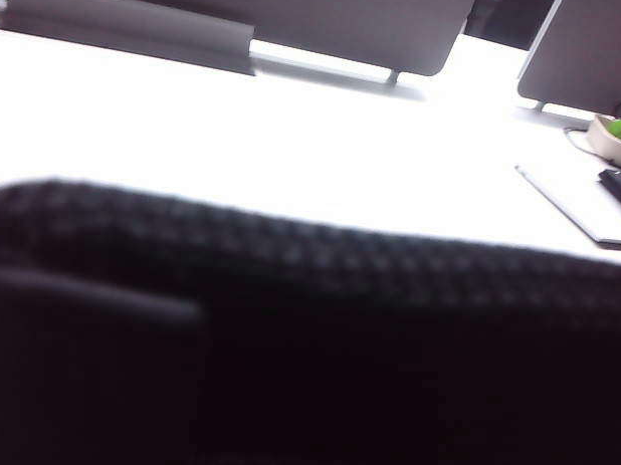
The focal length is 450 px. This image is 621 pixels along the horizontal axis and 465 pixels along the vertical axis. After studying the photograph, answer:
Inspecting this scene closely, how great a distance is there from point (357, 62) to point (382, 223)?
596mm

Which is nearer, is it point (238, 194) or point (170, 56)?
point (238, 194)

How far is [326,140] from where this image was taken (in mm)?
681

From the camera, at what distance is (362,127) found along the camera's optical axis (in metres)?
0.765

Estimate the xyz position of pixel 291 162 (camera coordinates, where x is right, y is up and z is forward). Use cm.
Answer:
(-2.4, 9.1, 59.3)

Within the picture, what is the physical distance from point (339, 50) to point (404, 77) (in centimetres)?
20.2

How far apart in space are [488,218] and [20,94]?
0.606m

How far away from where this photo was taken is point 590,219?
672mm

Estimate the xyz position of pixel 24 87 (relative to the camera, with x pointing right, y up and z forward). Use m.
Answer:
(-0.357, 0.181, 0.579)

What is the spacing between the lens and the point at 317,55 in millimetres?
996

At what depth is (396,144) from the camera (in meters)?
0.737

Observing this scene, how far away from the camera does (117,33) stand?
0.778 meters

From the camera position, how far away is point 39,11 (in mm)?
763

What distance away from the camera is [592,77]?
1068 mm

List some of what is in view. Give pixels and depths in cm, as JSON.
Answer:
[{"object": "white tabletop", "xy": [288, 134], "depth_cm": 66.6}, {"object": "flat tablet-like slab", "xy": [581, 199], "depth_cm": 73.0}]

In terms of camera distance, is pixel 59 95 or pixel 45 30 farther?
pixel 45 30

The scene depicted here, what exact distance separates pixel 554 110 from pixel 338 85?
61.0 centimetres

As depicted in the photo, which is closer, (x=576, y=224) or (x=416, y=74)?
(x=576, y=224)
